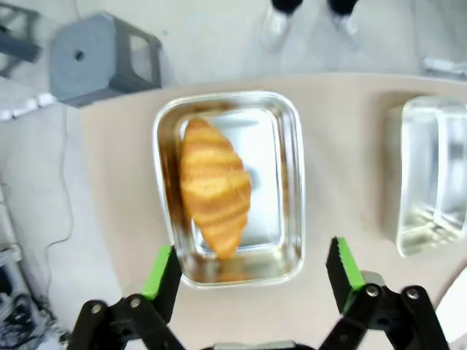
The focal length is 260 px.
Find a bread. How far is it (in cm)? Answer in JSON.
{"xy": [214, 179], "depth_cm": 23.7}
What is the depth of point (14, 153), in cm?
113.7
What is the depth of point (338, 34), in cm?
105.2
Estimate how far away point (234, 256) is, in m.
0.295
